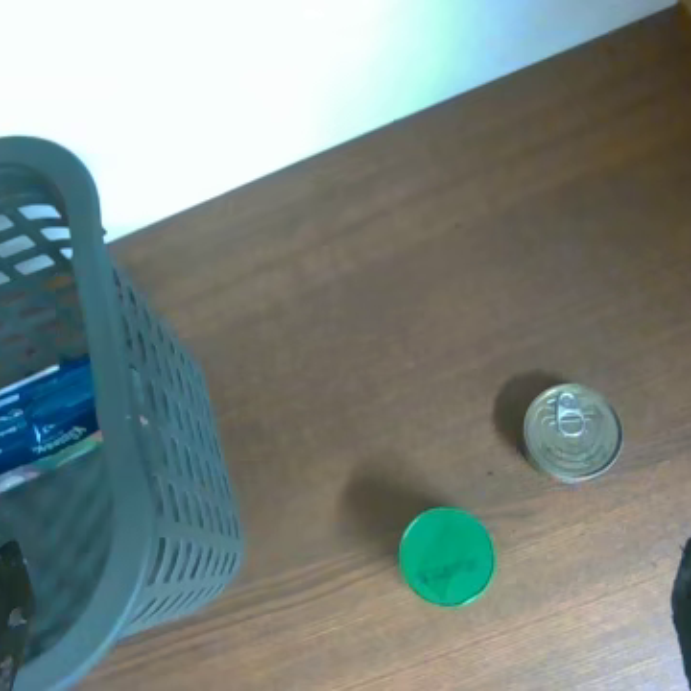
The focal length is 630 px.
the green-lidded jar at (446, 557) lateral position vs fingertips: 0.059 m to the right.
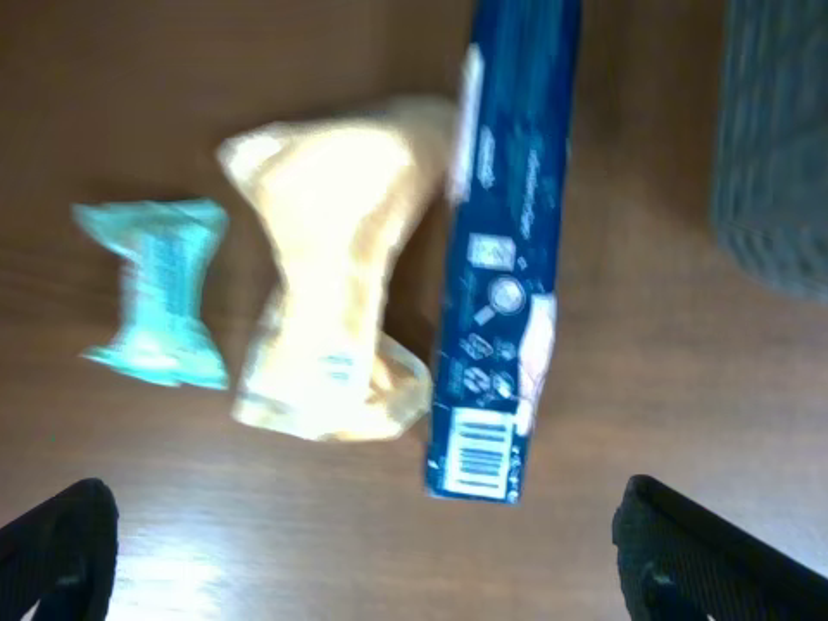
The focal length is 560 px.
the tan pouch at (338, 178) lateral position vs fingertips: 0.030 m to the left.
